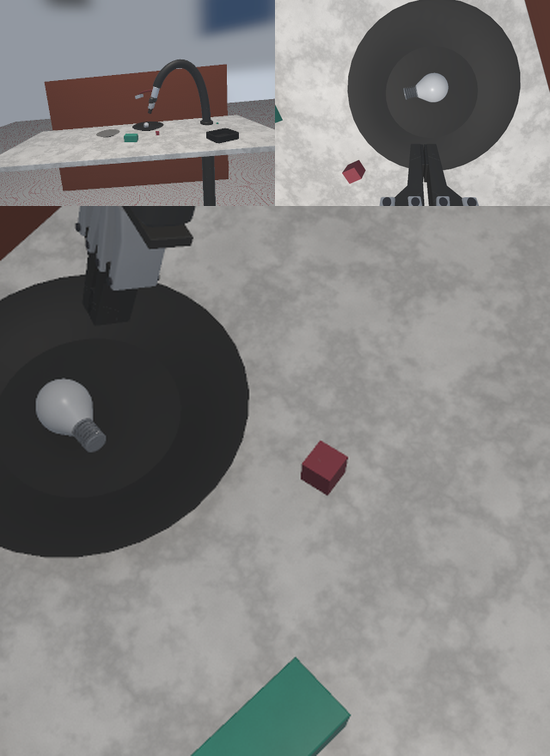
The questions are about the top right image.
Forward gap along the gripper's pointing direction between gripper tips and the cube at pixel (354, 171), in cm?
6.1 cm.
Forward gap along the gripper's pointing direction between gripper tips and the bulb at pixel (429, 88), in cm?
9.0 cm.
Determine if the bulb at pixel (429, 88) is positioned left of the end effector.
No.
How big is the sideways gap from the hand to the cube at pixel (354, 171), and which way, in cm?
Probably 9.9 cm left.
